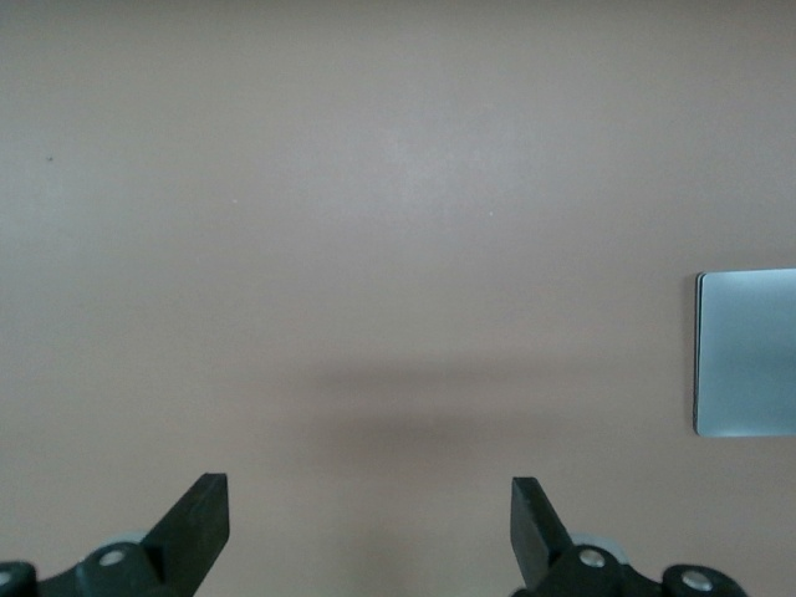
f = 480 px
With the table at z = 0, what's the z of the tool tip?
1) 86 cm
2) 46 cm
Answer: 2) 46 cm
